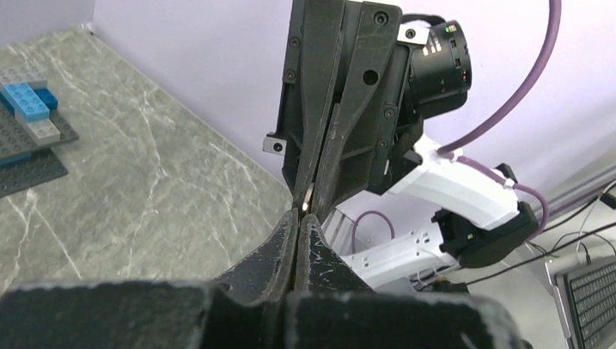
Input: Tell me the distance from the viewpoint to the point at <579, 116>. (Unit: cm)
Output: 65.1 cm
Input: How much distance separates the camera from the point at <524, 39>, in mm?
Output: 612 mm
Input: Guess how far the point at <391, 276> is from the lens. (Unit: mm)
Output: 567 mm
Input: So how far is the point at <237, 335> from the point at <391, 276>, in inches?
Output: 21.9 in
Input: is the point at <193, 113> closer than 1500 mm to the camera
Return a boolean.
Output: true
